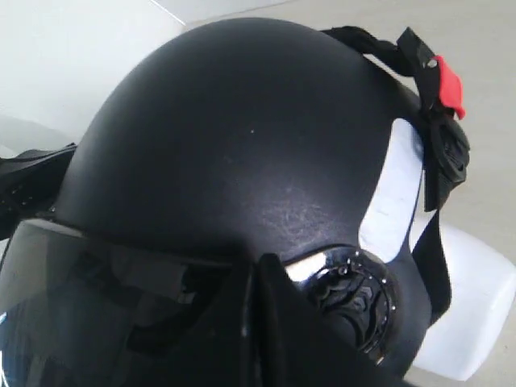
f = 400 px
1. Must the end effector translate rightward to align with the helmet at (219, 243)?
no
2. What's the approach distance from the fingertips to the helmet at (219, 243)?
about 0.6 centimetres
